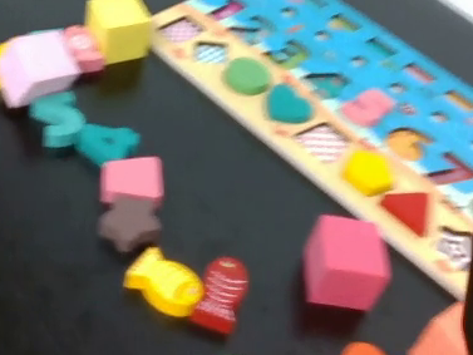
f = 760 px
What's the depth to the pentagon? [inches] Digits only.
19.4
Tell me if the pentagon would slide into a 0.7 in opening without touching the sides. True or false?
false
